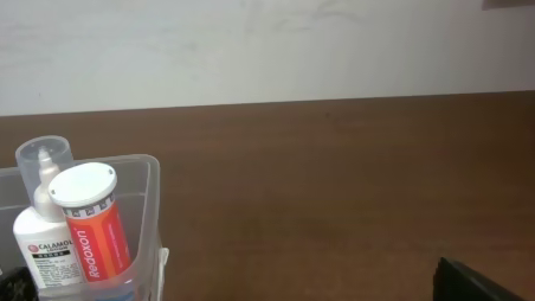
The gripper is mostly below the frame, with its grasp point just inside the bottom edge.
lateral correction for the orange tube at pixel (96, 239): Left
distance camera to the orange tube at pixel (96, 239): 20.3 centimeters
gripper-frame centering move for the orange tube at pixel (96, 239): Left 6.6 centimeters, down 5.8 centimeters
